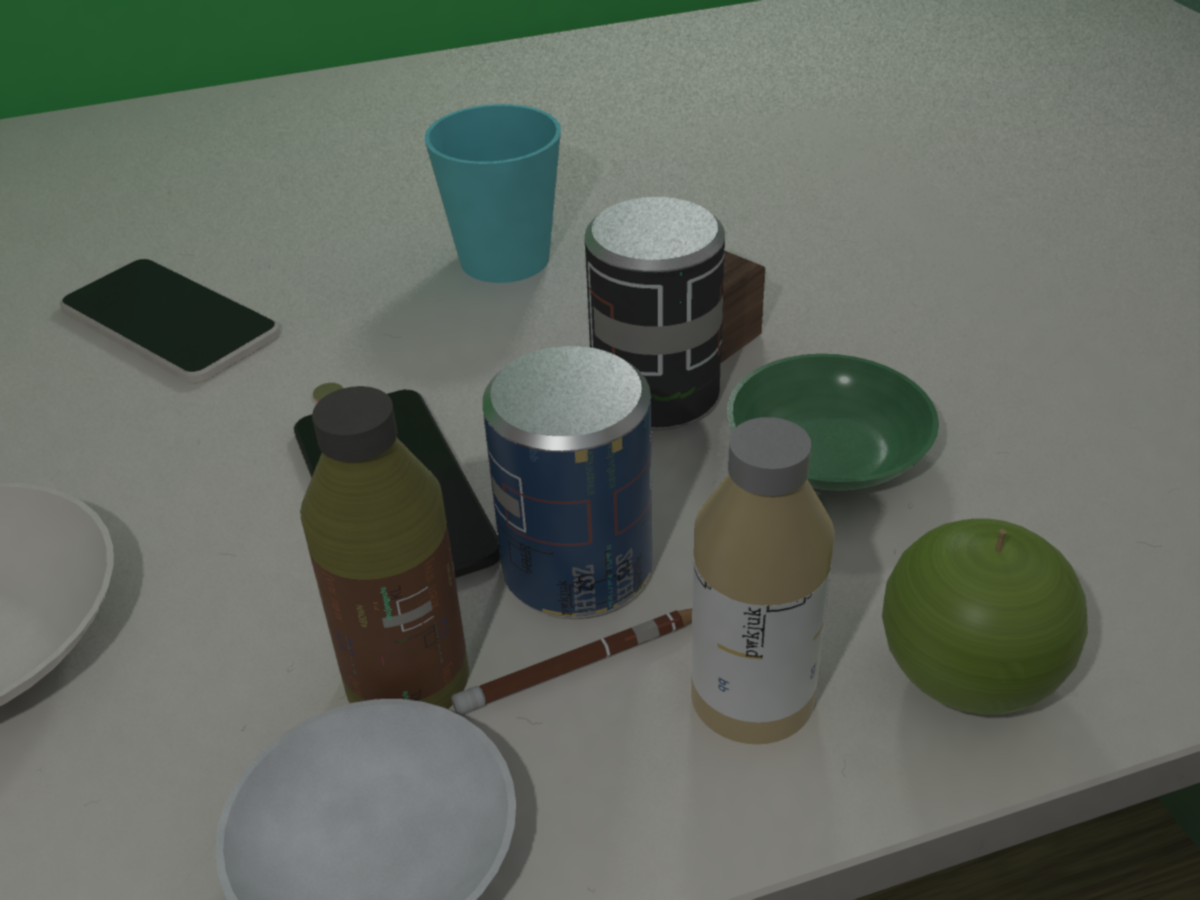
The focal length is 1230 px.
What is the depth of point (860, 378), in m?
0.689
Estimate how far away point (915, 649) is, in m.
0.501
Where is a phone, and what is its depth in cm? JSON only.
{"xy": [170, 319], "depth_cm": 77.9}
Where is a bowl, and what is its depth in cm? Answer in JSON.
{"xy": [843, 415], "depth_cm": 68.6}
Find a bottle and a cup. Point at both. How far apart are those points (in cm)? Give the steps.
Bottle: pixel (760, 588), depth: about 46.2 cm
Cup: pixel (497, 193), depth: about 76.2 cm
Gap in the image plane: about 24.5 cm
Depth gap = 76.2 - 46.2 = 30.0 cm
Total distance = sqrt(gap in the image plane^2 + depth gap^2) = sqrt(24.5^2 + 30.0^2) = 38.7 cm
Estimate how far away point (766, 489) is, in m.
0.446
